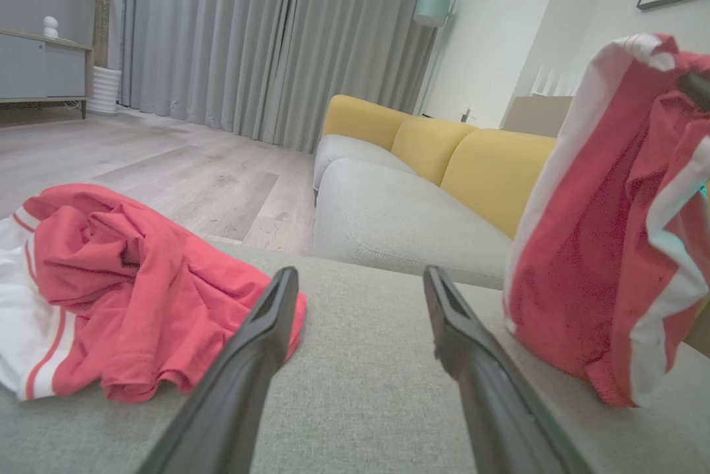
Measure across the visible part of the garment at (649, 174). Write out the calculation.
Actual size ≈ 27.0 cm
Opposite edges: (564, 370), (701, 55)
Apparent size = √((701 − 564)² + (370 − 55)²) = 344 px
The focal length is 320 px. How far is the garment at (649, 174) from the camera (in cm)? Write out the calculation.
Distance = focal length × actual size / apparent size = 320 × 27.0 / 344 = 25.1 cm
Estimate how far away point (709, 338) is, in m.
0.74
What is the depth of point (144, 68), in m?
3.05
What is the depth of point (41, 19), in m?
2.00
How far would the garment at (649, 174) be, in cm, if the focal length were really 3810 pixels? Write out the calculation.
Distance = focal length × actual size / apparent size = 3810 × 27.0 / 344 = 299.0 cm
